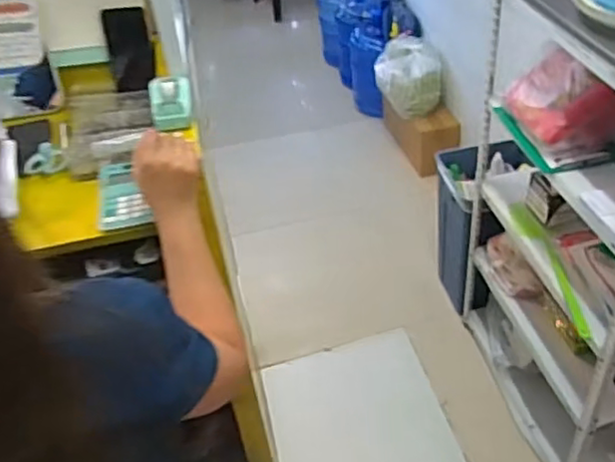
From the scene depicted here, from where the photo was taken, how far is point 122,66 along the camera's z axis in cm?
122.8

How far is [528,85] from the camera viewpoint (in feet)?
3.774

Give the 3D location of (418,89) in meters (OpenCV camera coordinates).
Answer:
(0.402, -0.511, 2.181)

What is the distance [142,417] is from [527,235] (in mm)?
951

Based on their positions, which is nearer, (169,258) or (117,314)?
(117,314)

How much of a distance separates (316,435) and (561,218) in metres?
0.812

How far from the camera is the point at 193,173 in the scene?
922mm

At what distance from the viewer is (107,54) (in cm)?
122.0

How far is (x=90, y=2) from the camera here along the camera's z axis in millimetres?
1180

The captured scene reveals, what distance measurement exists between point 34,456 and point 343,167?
6.496 ft

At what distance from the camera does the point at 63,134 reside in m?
1.188

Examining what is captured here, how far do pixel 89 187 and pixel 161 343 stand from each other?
1.512 feet

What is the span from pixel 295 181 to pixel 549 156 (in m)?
1.522

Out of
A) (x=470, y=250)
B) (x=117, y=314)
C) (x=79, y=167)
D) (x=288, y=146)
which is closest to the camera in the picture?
(x=117, y=314)

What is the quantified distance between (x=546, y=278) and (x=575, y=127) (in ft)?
1.168

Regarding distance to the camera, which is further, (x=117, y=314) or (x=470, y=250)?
(x=470, y=250)

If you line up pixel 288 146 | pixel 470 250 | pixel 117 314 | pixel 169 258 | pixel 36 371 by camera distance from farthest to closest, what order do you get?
pixel 288 146, pixel 470 250, pixel 169 258, pixel 117 314, pixel 36 371

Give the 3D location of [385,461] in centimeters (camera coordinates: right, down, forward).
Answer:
(20.0, 55.4, 155.1)

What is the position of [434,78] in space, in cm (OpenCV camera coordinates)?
(45.7, -54.9, 216.1)

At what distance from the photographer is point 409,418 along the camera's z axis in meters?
1.583

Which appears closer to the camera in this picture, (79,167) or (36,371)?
(36,371)

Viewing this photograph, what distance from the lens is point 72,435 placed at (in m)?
0.600

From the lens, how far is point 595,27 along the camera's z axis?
3.289ft
